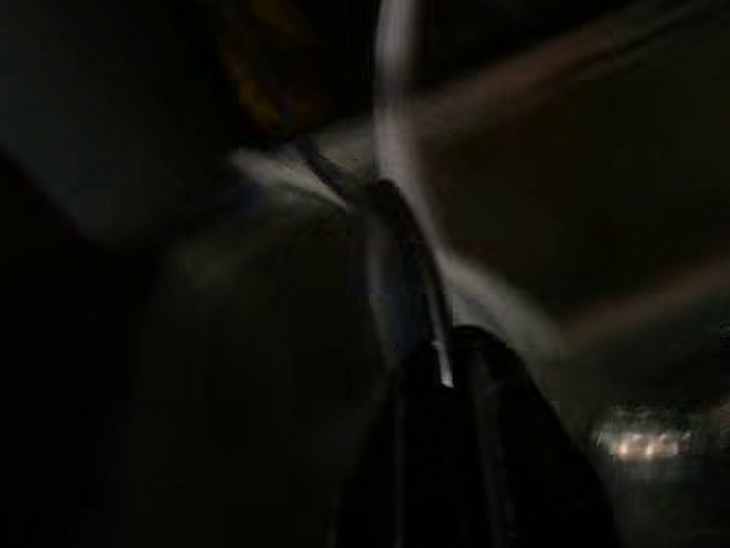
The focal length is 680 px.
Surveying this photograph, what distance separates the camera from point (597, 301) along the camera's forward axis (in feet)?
1.507

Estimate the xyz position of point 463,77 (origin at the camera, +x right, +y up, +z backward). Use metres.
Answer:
(0.060, 0.119, -0.400)

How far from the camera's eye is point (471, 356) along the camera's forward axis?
96mm

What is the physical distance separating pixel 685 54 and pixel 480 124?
0.129 metres

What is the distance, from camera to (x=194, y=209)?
0.402 meters

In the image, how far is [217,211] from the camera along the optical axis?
0.407m

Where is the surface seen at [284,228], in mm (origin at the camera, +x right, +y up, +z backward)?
(-49, 29, -416)

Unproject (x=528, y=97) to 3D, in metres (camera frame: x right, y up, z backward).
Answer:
(0.098, 0.106, -0.395)

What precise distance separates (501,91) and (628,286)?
6.58 inches

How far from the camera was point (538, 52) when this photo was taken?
396 millimetres

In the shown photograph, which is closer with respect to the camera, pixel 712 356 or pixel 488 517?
pixel 488 517

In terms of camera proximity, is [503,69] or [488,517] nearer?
[488,517]

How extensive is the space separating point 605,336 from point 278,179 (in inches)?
9.71

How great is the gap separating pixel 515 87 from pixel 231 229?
0.190 m

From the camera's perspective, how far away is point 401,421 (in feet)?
0.275

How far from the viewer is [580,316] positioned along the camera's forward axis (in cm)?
46.2

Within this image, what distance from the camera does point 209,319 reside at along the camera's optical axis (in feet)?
1.317

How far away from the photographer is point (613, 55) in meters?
0.390

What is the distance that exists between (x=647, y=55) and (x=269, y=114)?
230mm
